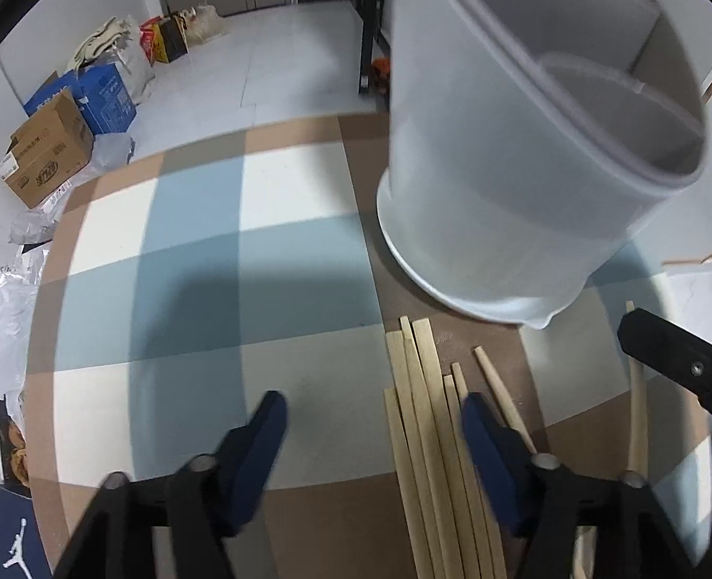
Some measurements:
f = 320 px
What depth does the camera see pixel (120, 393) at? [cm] ~12.9 cm.
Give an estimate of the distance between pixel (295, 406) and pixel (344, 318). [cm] ~4.5 cm.
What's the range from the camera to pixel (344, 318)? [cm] ~14.7 cm.
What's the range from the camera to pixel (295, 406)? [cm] ~13.1 cm.
